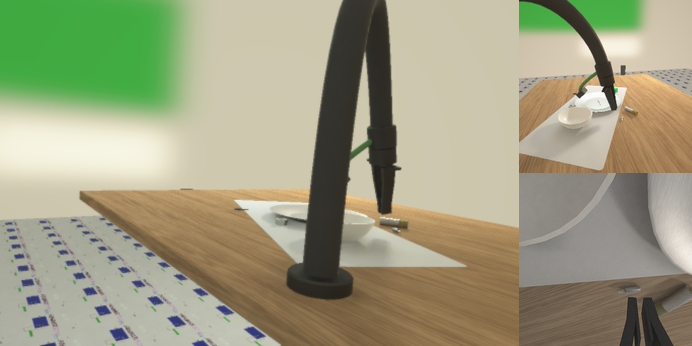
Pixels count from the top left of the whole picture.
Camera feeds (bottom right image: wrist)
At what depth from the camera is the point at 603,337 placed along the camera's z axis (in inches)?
13.03

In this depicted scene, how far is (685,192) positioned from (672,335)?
1.233 ft

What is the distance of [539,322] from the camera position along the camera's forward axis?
25.9cm

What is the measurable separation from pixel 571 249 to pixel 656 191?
94 millimetres

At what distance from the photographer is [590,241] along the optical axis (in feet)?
0.459

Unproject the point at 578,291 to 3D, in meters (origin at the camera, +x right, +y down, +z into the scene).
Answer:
(-0.036, 0.043, 0.198)

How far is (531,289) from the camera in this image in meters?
0.192

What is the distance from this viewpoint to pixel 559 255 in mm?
152

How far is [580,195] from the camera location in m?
0.074

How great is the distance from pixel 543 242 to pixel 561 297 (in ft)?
0.314

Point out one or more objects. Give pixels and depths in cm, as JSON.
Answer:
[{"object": "battery", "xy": [675, 300], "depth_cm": 19.4}, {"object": "plug", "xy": [630, 290], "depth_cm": 18.6}]

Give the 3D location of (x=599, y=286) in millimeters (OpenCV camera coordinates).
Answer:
(-7, 37, 192)

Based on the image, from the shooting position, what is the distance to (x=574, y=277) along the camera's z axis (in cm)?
17.7

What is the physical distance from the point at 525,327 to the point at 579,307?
118 mm

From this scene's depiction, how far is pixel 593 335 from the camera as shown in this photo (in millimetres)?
319
